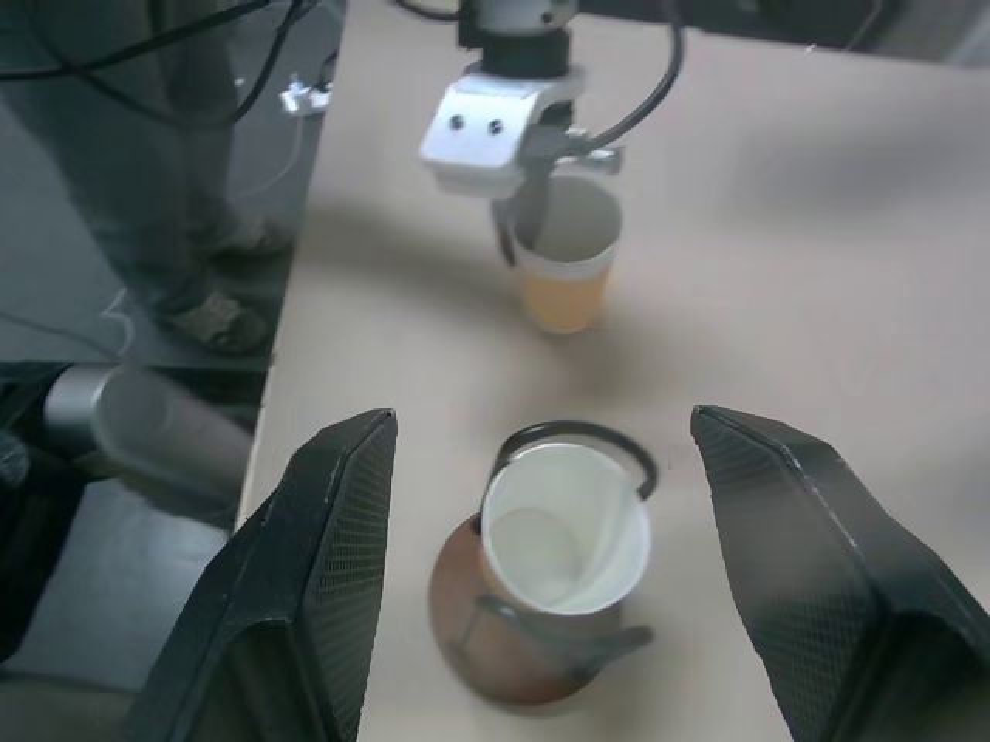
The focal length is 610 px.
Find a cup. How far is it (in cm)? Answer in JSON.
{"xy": [562, 266], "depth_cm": 34.6}
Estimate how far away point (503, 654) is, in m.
0.31
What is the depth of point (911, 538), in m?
0.07
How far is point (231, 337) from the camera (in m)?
1.17
